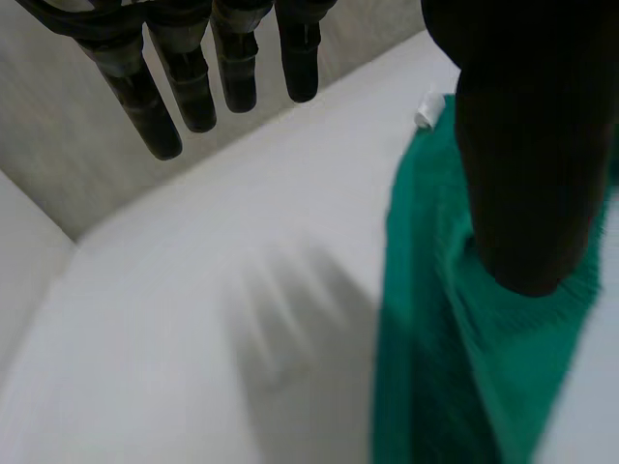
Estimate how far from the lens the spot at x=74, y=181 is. 652mm
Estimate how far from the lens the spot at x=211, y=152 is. 712mm
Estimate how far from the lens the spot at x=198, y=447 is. 203mm
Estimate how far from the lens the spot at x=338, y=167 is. 403mm
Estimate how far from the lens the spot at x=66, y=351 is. 353mm
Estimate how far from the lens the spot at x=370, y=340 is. 207mm
